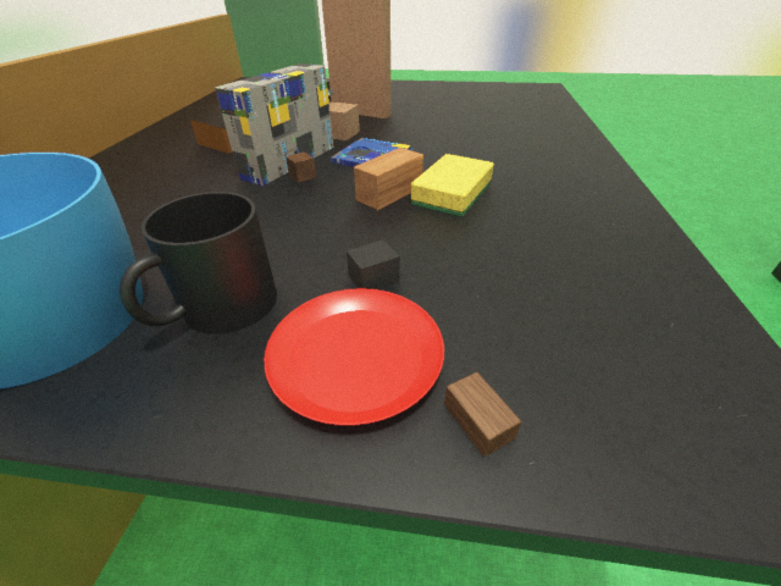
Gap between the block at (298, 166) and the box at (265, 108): 10 mm
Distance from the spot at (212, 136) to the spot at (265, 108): 195 mm
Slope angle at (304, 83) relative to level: 90°
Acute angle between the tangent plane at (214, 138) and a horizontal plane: 90°
